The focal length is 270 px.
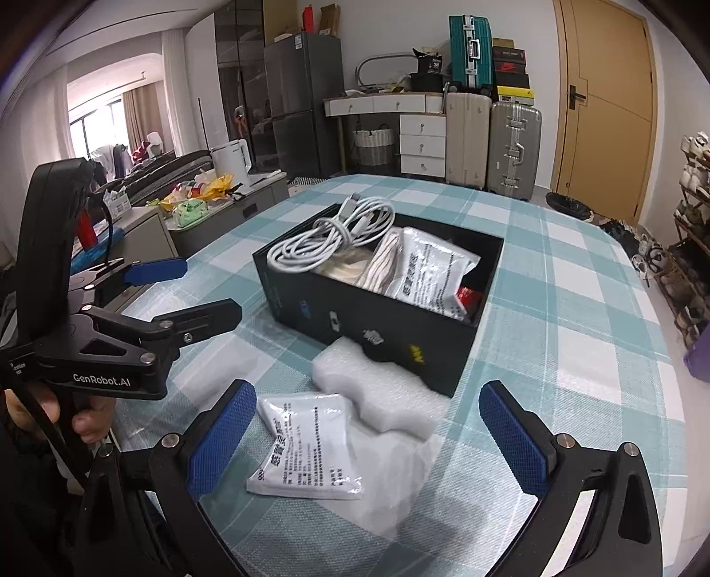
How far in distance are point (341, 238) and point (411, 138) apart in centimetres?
190.3

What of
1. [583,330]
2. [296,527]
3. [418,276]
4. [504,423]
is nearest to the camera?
[504,423]

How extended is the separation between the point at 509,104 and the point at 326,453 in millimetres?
1957

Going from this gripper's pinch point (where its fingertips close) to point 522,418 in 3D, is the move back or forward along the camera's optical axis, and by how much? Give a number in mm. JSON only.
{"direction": "back", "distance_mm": 53}

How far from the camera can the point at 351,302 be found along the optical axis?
17.4 centimetres

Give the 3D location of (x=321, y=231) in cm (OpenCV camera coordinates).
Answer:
(-3.7, -6.0, 20.9)

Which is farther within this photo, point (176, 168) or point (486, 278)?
point (176, 168)

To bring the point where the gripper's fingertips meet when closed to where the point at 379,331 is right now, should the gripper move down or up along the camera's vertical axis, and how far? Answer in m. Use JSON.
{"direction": "up", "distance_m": 0.021}

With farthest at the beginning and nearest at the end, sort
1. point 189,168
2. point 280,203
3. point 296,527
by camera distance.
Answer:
point 189,168 → point 280,203 → point 296,527

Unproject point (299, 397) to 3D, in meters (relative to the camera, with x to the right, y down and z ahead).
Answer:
(-0.047, 0.062, 0.177)

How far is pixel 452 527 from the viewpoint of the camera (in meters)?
0.114

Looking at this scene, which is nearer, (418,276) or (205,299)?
(418,276)

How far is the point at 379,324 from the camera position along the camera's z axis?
0.172m

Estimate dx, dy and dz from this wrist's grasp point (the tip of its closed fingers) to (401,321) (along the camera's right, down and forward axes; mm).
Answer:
(19, -28, 30)

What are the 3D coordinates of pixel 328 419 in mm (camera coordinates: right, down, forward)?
(-26, 73, 168)

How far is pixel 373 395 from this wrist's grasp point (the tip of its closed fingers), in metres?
0.033

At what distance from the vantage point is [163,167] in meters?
1.283

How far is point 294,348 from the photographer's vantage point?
22.6 cm

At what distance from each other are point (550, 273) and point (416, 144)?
1.805m

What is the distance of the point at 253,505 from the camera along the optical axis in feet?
0.414

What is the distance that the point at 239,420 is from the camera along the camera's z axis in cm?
8.8

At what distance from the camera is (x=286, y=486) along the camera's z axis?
12.7 cm

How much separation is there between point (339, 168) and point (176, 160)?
4.726ft

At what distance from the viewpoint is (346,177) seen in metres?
0.621

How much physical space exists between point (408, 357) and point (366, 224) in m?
0.111

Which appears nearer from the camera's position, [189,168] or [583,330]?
[583,330]

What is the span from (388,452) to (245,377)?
5.02 inches
